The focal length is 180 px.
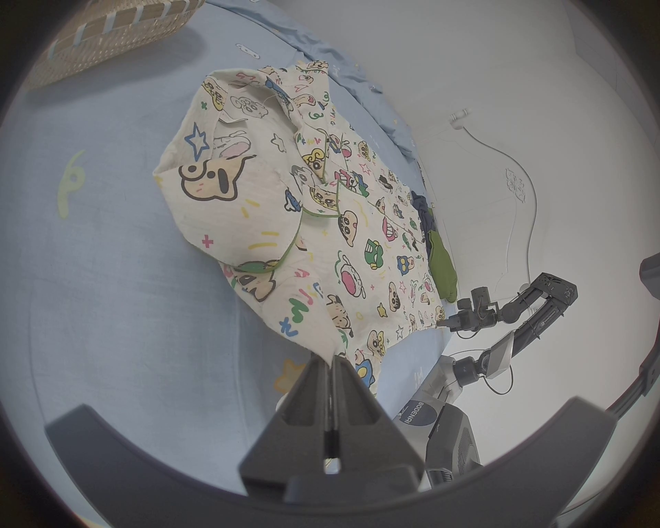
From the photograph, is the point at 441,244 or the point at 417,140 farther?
the point at 417,140

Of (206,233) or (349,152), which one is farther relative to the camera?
(349,152)

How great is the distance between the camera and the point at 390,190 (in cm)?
38.4

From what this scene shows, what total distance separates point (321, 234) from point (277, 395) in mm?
160

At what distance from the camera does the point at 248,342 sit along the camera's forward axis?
0.115m

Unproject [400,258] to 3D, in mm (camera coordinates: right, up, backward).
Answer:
(145, 9, -349)

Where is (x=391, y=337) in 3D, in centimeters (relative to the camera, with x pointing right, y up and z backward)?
(9.1, -10.9, -24.3)

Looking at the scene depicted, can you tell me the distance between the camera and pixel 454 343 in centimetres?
67.6

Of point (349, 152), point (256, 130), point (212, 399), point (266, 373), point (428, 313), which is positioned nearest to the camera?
point (212, 399)

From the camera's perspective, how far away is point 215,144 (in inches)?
4.57

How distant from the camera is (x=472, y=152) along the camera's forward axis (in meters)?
0.852

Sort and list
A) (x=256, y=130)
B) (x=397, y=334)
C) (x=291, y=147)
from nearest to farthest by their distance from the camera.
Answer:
(x=256, y=130), (x=291, y=147), (x=397, y=334)

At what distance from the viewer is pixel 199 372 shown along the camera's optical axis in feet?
0.279

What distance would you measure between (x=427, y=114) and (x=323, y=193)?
1.683 m

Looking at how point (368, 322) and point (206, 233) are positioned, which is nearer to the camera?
point (206, 233)

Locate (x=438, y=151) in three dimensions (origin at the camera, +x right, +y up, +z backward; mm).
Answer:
(786, 803, -1027)

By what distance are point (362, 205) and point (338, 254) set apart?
0.323 feet

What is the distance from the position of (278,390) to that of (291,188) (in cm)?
15.6

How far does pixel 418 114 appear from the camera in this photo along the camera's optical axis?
1.162 m

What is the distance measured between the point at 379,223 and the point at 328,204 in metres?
0.144

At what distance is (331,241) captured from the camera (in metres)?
0.205

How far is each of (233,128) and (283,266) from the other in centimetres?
14.3

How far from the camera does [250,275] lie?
106mm
